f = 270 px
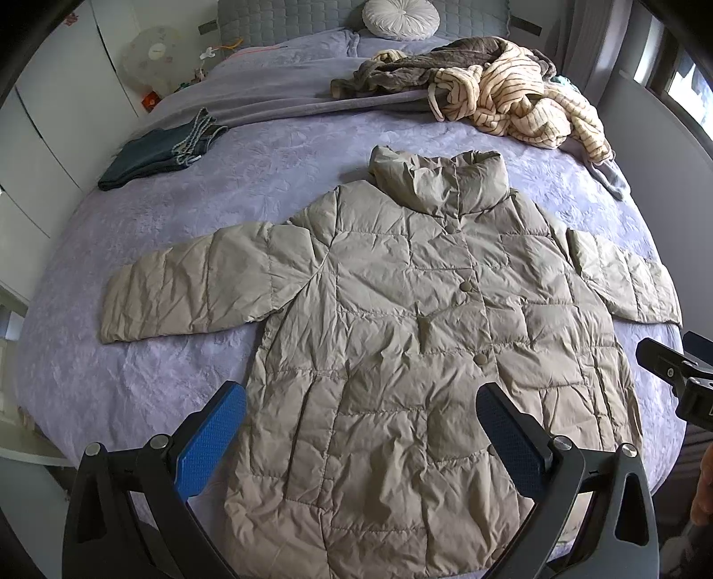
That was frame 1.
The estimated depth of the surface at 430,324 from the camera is 12.5 in.
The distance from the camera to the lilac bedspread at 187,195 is 18.0 in.
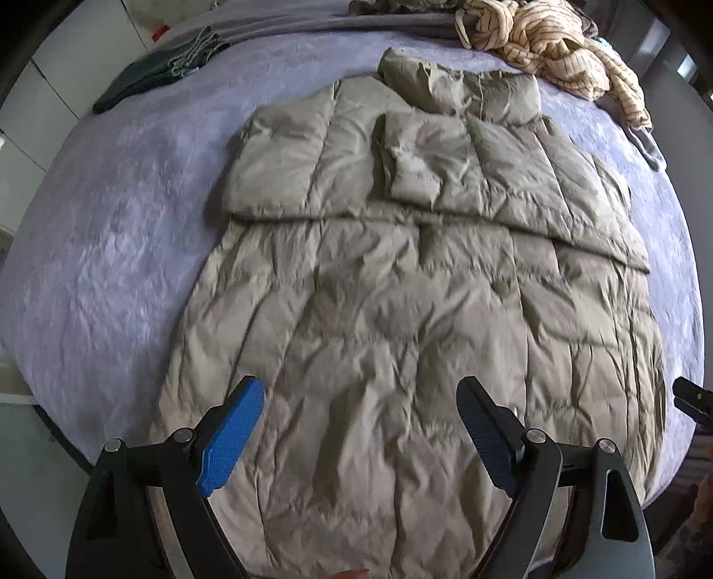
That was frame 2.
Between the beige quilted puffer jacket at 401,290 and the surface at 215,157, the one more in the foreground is the beige quilted puffer jacket at 401,290.
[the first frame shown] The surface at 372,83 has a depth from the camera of 20.1 in.
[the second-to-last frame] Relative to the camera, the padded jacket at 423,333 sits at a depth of 12.4 in.
